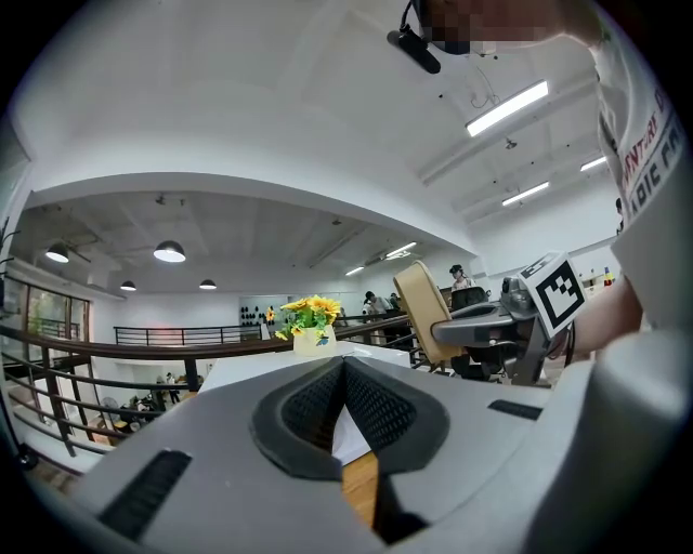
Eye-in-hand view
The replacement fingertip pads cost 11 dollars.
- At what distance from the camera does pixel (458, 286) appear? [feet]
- About 8 ft
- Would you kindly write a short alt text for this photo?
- A fisheye view past gripper jaws of a bright room with railings, yellow flowers and ceiling lights.
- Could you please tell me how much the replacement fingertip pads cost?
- The replacement fingertip pads cost 11 dollars.
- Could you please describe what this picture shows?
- It shows a wide-angle view from a gripper with black textured jaws, with a second gripper carrying a square marker, a pot of yellow flowers, a person's arm at the right, and a white-walled room with railings and people in the background.
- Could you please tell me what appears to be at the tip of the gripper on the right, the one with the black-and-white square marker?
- A beige, slab-like object
